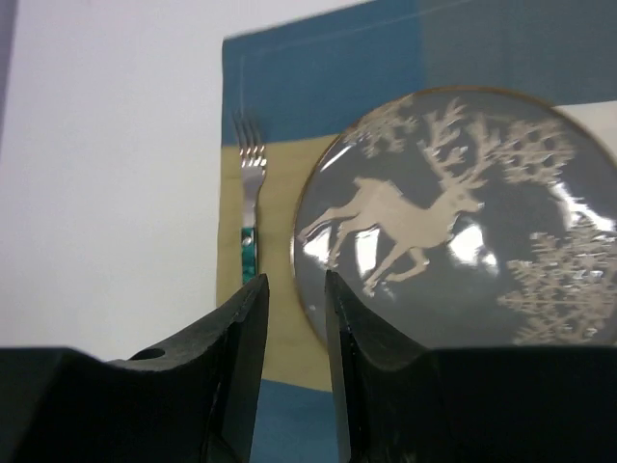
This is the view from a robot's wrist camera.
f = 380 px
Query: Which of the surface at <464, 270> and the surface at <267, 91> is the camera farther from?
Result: the surface at <267, 91>
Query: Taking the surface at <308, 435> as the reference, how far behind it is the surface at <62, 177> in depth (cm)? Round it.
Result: 13cm
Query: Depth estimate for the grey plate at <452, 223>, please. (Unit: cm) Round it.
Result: 26cm
